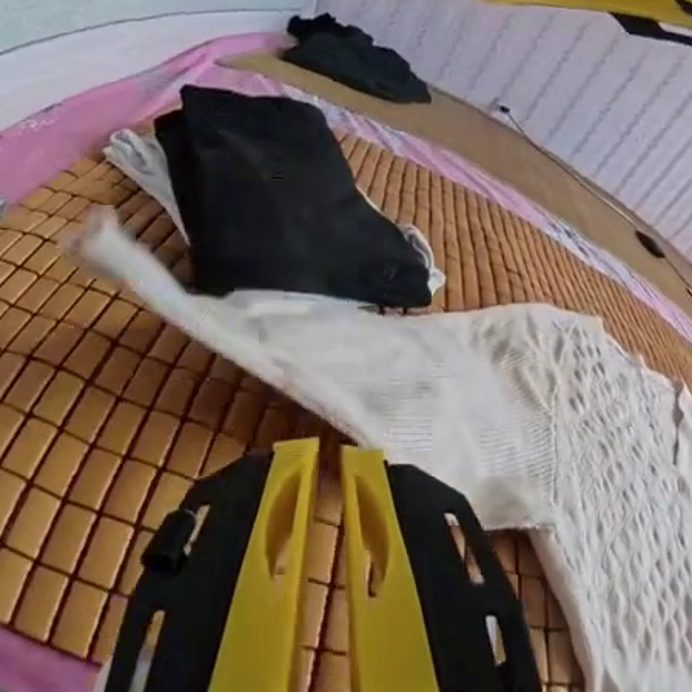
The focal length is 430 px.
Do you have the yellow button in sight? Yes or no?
No.
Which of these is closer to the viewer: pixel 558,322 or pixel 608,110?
pixel 558,322
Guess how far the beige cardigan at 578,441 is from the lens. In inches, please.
17.2
